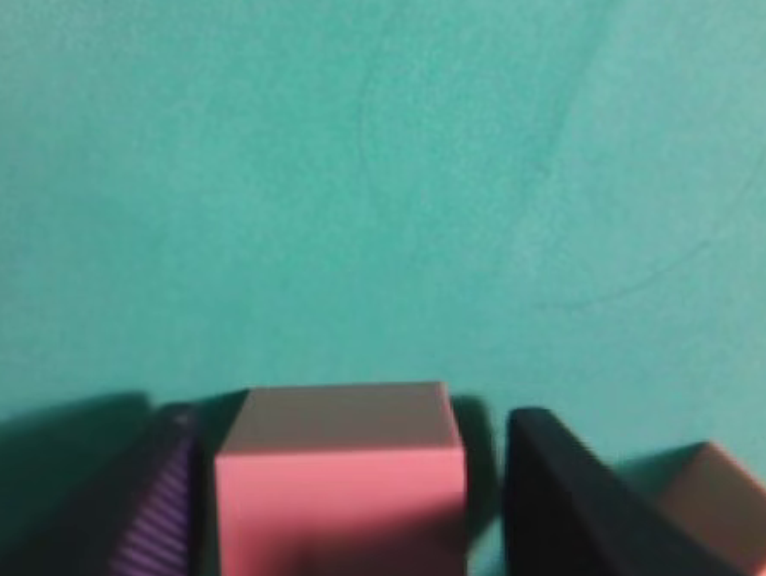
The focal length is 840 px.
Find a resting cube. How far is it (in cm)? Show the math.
Location: (339, 480)
Endpoints: (218, 524), (463, 519)
Size in pixels = sqrt((463 - 218)**2 + (524 - 519)**2) = 245 px
Physical size ~ 2.9 cm
Depth = focal length * physical size / size in pixels = 840 * 2.9 / 245 = 9.9 cm
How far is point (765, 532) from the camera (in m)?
0.107
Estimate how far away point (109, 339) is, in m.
0.132
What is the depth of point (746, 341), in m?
0.130
